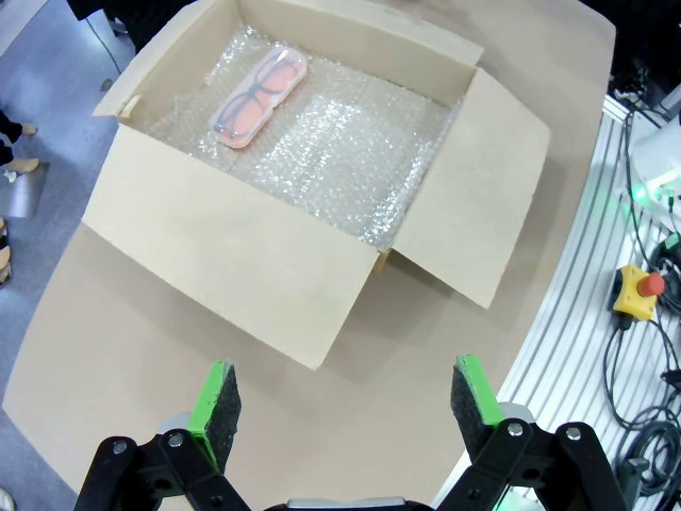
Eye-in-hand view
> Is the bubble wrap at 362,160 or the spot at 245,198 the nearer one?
spot at 245,198
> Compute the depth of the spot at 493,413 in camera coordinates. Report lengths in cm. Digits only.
10
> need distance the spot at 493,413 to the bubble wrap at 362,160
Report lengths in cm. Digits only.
40
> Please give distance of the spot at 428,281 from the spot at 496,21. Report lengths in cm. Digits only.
47
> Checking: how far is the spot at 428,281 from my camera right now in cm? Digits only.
44
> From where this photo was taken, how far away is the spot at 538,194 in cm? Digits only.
46
